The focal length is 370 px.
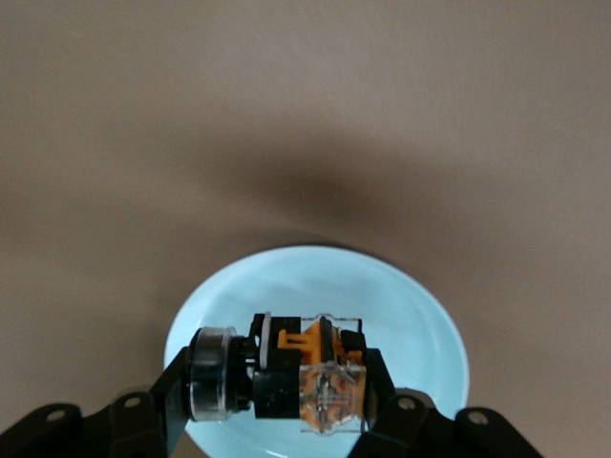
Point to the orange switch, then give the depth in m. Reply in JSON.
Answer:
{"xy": [305, 378], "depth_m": 0.129}

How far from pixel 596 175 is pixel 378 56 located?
0.13 m

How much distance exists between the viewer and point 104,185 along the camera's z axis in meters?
0.21

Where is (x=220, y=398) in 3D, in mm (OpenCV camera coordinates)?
(-31, 59, 128)

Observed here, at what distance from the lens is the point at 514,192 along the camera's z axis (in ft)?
0.65

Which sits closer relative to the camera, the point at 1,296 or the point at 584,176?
the point at 584,176

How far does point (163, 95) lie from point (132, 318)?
0.463 ft

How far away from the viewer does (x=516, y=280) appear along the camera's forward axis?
213 mm

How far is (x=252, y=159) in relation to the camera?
203mm

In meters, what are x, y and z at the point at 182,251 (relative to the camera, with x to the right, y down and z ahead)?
(-0.075, 0.013, 0.222)

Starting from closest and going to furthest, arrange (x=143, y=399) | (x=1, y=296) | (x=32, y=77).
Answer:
1. (x=143, y=399)
2. (x=32, y=77)
3. (x=1, y=296)

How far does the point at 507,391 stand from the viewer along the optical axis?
0.774 ft

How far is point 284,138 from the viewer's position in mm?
198

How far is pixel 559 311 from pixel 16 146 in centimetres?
33.1

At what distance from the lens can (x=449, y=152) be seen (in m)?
0.20

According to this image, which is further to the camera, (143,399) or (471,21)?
(471,21)

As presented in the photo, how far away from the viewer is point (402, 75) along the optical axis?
185 mm

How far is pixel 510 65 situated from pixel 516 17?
0.068 feet
